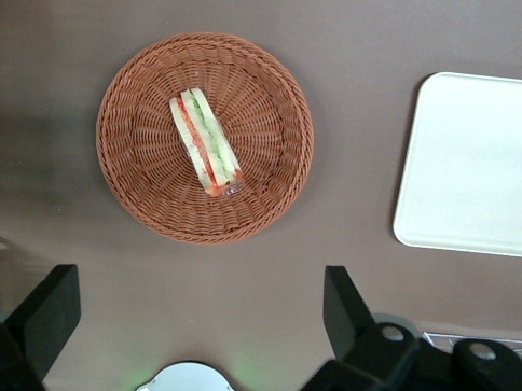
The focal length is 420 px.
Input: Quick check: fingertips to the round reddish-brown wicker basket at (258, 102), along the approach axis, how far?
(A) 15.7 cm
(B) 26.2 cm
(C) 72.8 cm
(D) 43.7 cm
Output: D
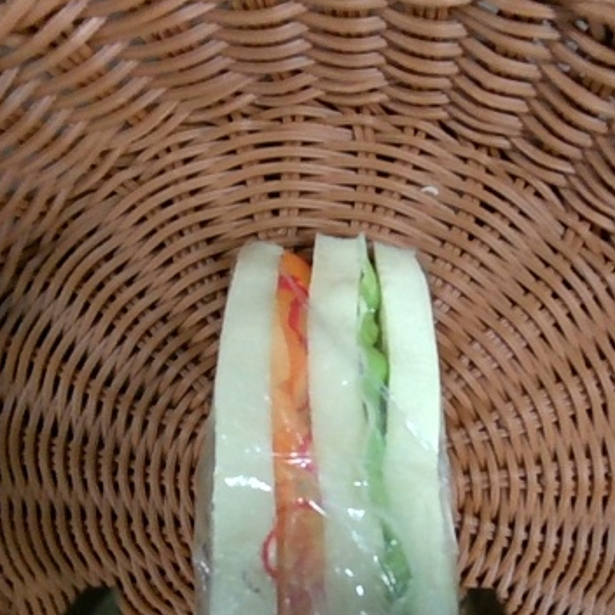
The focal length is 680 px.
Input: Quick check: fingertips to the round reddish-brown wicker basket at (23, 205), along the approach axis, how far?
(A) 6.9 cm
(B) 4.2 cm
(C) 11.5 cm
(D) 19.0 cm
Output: B
